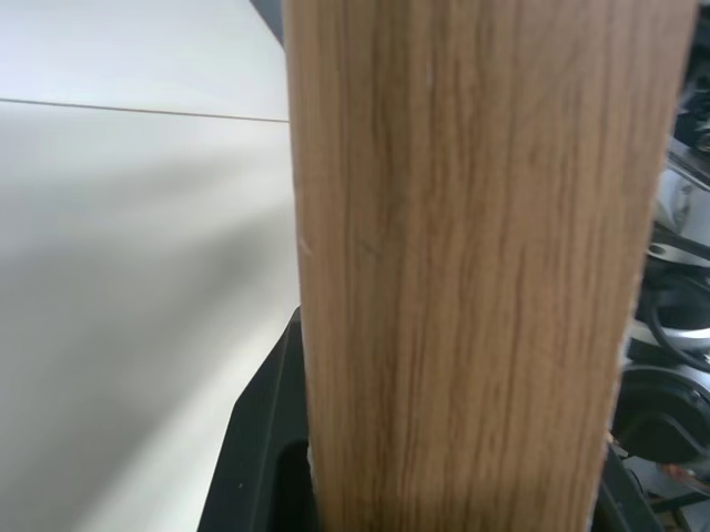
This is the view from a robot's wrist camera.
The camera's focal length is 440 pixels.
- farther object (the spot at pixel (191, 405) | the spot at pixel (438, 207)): spot at pixel (191, 405)
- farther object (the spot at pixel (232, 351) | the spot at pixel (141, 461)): spot at pixel (232, 351)
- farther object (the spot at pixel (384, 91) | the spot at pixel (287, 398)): spot at pixel (287, 398)
